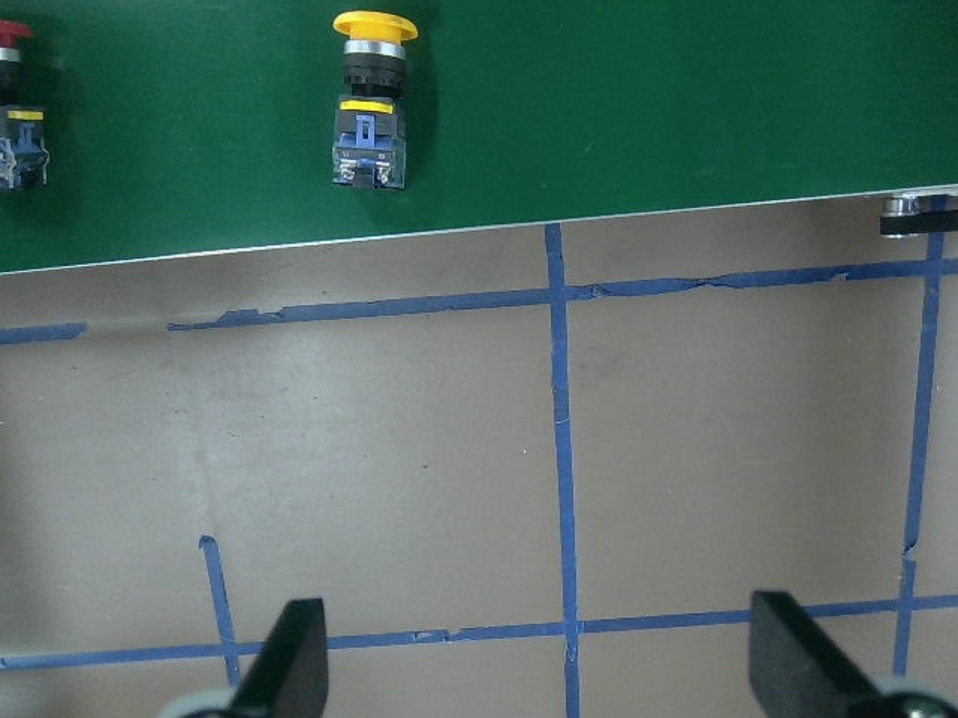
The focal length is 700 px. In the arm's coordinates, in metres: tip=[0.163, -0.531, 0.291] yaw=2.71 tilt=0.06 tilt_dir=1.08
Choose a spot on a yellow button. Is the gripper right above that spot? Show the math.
Yellow button: pixel (371, 105)
Going straight down, the gripper lands at: (502, 372)
Gap right in the image ≈ -0.060 m
Gap up in the image ≈ 0.147 m
Image right, in the arm's axes = (cos(yaw), sin(yaw)) = (cos(2.71), sin(2.71)) = (-0.908, 0.418)
Image up, in the arm's axes = (-sin(yaw), cos(yaw)) = (-0.418, -0.908)
Move = gap right × image right + gap up × image up = -0.060 × (-0.908, 0.418) + 0.147 × (-0.418, -0.908) = (-0.007, -0.159) m
Target = tip + move = (0.163, -0.531) + (-0.007, -0.159) = (0.156, -0.690) m
Length of the move = √((-0.007)² + (-0.159)²) = 0.159 m
Lined up (within 0.02 m)? 0.159 ≥ 0.02, so no
